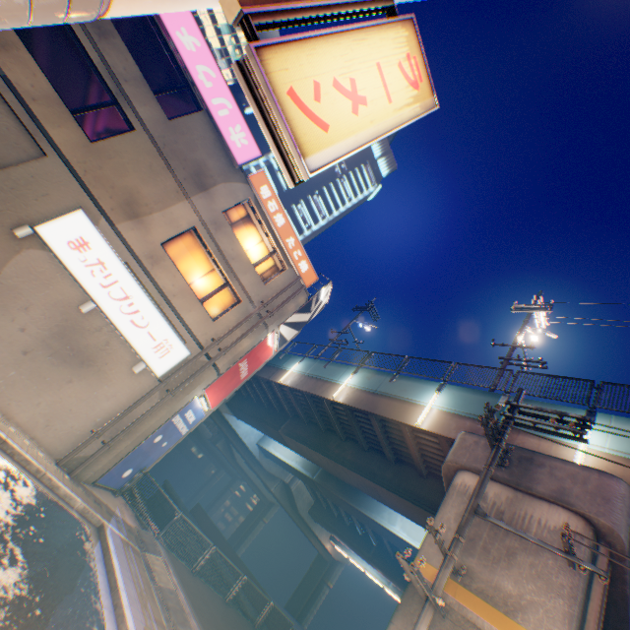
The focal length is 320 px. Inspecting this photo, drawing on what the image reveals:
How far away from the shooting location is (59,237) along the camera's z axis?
9.95 m

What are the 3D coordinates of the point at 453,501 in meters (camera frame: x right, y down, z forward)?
(3.97, 5.36, 9.05)

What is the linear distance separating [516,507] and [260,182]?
15.0 meters

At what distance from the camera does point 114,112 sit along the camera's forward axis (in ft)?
38.4

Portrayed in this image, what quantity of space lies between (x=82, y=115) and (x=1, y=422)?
992 cm

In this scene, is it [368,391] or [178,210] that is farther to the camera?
[368,391]

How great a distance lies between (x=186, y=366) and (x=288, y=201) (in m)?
42.2

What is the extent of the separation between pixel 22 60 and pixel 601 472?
1997 cm

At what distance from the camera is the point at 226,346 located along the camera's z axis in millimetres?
13789

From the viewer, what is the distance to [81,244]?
10.3m

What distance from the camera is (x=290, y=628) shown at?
16.1 metres

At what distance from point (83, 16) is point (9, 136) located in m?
10.4

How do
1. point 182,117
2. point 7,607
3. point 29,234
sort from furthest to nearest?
1. point 182,117
2. point 29,234
3. point 7,607

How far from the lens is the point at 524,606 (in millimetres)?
6672

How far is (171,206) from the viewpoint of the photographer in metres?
12.3

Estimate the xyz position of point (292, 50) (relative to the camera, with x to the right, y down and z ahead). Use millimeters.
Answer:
(-242, -2888, 3441)

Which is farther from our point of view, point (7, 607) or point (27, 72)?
point (27, 72)

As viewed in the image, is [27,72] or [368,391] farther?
[368,391]

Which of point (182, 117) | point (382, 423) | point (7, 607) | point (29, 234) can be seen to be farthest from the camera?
point (382, 423)

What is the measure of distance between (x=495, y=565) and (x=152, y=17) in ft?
67.3

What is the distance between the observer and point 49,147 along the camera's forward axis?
995 centimetres

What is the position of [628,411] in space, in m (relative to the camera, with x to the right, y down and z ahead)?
(9.43, 2.92, 9.48)

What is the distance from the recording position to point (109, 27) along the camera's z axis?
10922 mm
